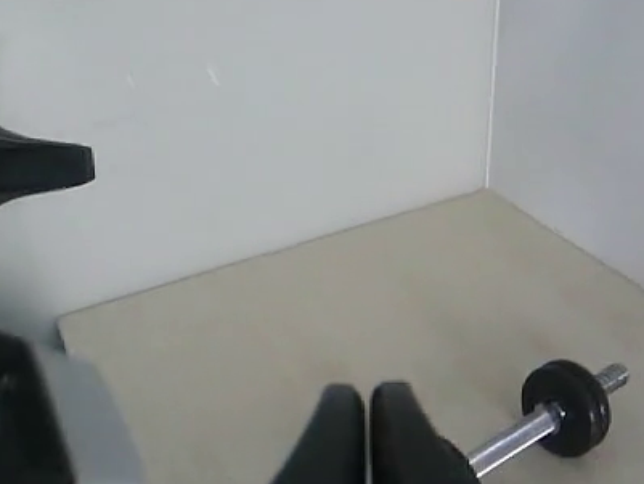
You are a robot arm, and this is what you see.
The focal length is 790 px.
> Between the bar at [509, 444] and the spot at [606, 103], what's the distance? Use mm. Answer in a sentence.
From the bar at [509, 444] to the spot at [606, 103] it is 464 millimetres.
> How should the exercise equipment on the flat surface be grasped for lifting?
It should be gripped firmly around the middle of its handle, with allowance for its possible weight.
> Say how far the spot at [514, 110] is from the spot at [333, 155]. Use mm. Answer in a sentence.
As the crow flies, the spot at [514, 110] to the spot at [333, 155] is 278 millimetres.
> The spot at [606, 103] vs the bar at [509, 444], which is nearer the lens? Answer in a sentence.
The nearer to the camera, of the spot at [606, 103] and the bar at [509, 444], is the bar at [509, 444].
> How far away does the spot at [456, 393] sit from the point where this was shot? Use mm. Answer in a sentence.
The range from the camera to the spot at [456, 393] is 905 millimetres.
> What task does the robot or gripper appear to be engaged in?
Possibly approaching a dumbbell
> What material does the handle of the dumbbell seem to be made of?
The handle seems to be made of shiny, silver-coloured metal.
